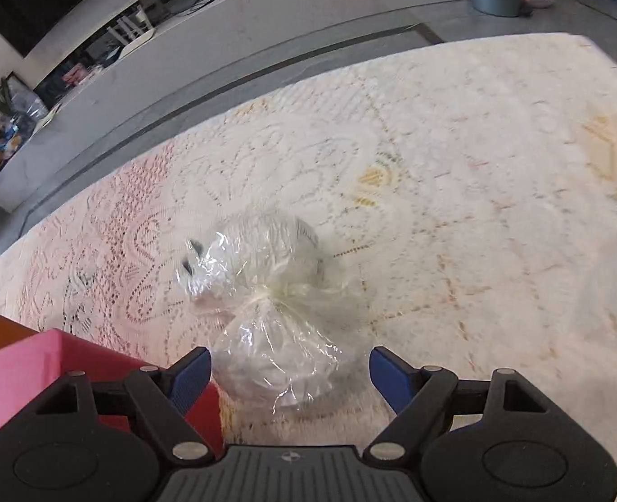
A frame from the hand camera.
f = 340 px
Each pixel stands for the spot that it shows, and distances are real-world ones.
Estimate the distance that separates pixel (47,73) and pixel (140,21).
~68 cm
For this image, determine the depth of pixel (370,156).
~24 cm
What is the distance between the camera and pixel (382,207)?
~21 cm
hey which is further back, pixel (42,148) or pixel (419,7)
pixel (42,148)
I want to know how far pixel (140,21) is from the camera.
~119 cm
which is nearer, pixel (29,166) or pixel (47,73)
pixel (47,73)
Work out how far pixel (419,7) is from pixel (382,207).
~145 cm
